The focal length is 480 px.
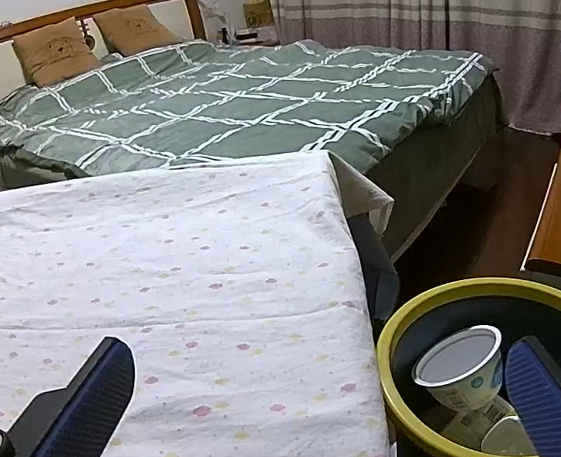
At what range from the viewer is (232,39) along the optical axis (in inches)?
137.43

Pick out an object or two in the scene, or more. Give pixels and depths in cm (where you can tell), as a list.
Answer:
- white paper cup [463, 373]: 38.5 cm
- round bin [502, 373]

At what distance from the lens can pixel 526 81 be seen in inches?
101.61

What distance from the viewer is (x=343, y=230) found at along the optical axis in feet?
1.594

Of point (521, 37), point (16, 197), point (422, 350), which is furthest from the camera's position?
point (521, 37)

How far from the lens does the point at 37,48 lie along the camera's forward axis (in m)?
2.228

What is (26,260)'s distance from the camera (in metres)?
0.508

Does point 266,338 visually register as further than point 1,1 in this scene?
No

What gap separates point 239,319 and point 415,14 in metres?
3.027

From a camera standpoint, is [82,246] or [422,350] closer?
[422,350]

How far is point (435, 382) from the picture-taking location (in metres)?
0.416

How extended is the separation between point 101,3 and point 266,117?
1875 millimetres

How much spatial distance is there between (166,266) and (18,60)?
2399 millimetres

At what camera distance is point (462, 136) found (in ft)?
5.586

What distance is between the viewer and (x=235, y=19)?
3.537 meters

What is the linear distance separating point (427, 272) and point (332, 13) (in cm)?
228.9

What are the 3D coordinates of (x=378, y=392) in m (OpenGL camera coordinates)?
(0.066, -0.113, -0.309)

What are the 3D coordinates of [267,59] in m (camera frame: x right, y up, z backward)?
(-0.073, 0.848, -2.298)
